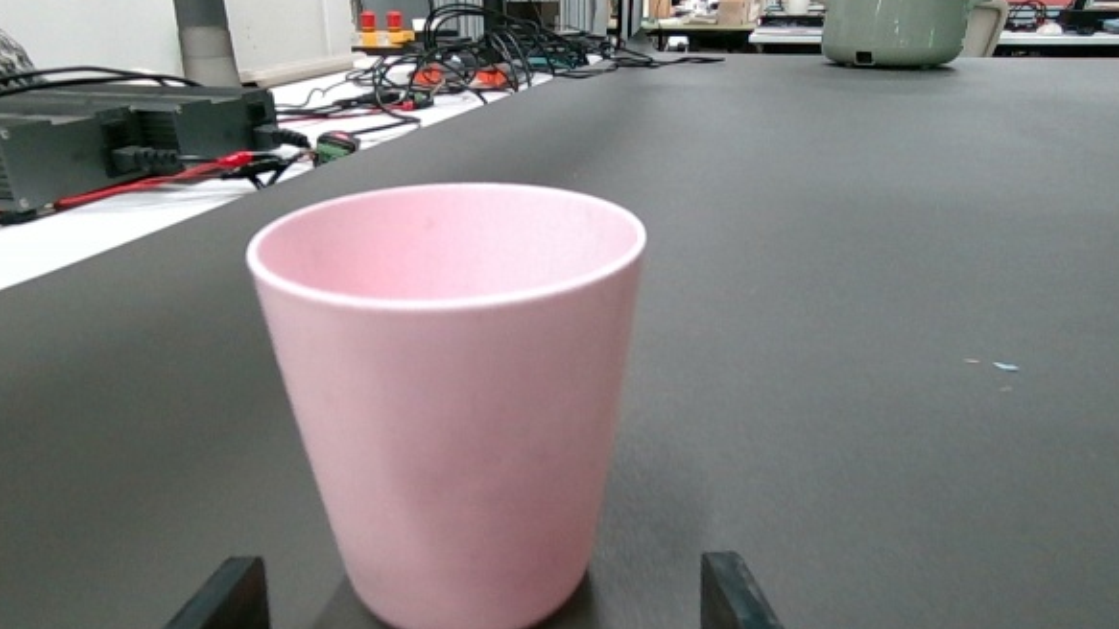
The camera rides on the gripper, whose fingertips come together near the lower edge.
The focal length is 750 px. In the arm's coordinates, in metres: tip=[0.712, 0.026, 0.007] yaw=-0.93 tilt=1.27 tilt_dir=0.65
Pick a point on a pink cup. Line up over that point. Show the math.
Pink cup: pixel (450, 321)
Spot straight below the gripper: (489, 611)
Offset right in the picture ≈ -0.001 m
Offset up in the picture ≈ -0.024 m (measured in the arm's xy plane; from this camera angle, the point appears above the landing spot)
Picture right, in the arm's axes = (cos(yaw), sin(yaw)) = (cos(-0.93), sin(-0.93)) = (0.598, -0.802)
Picture up, in the arm's axes = (-sin(yaw), cos(yaw)) = (0.802, 0.598)
Move = offset right × picture right + offset up × picture up = -0.001 × (0.598, -0.802) + (-0.024) × (0.802, 0.598) = (-0.020, -0.014) m
New position = tip + move = (0.712, 0.026) + (-0.020, -0.014) = (0.692, 0.012) m
Distance to move = √((-0.020)² + (-0.014)²) = 0.024 m
Lined up already (within 0.02 m)? 0.024 ≥ 0.02, so no
